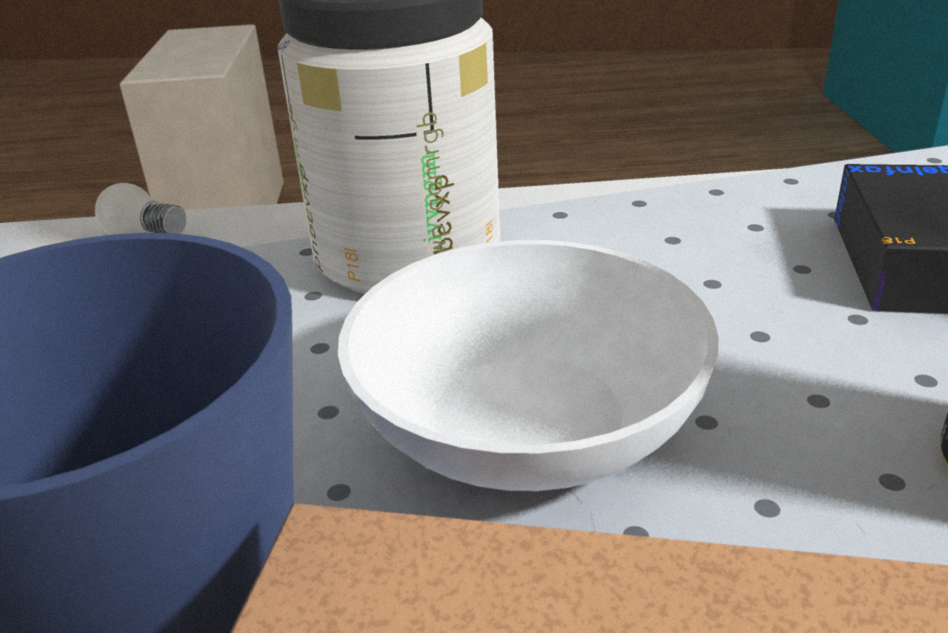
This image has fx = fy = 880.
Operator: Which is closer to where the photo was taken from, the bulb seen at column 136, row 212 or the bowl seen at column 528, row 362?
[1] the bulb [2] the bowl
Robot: [2]
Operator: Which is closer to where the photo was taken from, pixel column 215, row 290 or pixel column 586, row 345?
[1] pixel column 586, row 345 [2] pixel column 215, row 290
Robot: [2]
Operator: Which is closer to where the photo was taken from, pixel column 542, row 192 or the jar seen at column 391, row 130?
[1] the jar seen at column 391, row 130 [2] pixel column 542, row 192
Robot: [1]
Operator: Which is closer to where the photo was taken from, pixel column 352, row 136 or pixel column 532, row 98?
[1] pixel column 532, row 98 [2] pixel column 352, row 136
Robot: [2]
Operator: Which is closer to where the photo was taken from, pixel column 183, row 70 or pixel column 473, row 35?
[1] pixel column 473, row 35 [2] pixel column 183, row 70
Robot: [1]
